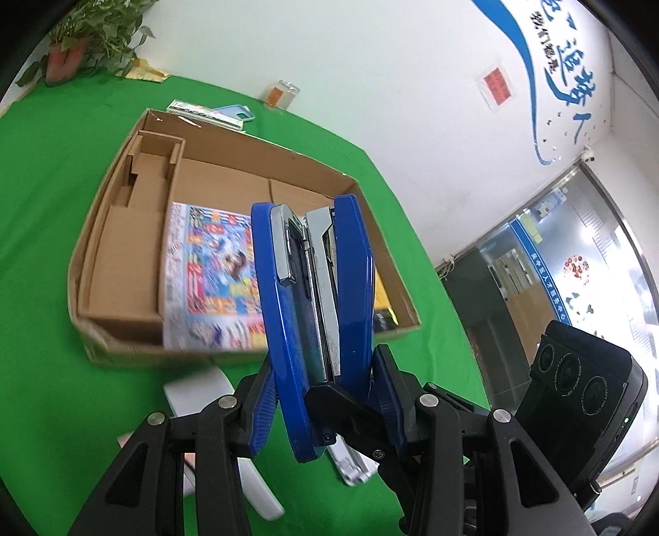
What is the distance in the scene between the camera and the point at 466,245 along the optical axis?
95.31 inches

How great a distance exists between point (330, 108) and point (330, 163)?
13.06 inches

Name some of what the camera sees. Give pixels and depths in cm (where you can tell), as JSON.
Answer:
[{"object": "green tablecloth", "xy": [50, 215]}, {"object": "cardboard box", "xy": [103, 231]}, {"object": "blue stapler", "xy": [313, 297], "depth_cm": 12.8}]

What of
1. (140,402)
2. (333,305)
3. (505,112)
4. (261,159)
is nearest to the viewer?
(333,305)

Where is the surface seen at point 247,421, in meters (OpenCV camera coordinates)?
(-0.027, 0.044, 0.072)

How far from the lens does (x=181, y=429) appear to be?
2.55 inches

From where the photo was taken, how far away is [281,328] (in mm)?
104

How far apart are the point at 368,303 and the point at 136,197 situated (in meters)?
0.289

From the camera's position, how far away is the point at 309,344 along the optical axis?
0.120 metres

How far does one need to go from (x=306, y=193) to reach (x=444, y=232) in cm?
184.5

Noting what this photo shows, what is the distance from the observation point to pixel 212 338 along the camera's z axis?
0.215 m

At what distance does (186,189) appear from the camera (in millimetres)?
317

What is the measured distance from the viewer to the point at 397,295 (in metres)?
0.419

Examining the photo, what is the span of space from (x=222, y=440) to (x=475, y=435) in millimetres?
80

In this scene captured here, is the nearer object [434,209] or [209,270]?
[209,270]

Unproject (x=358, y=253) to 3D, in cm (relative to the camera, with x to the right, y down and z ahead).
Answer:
(1.3, -1.6, 11.8)

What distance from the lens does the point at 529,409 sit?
0.353 ft

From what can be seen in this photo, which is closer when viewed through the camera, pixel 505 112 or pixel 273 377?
pixel 273 377
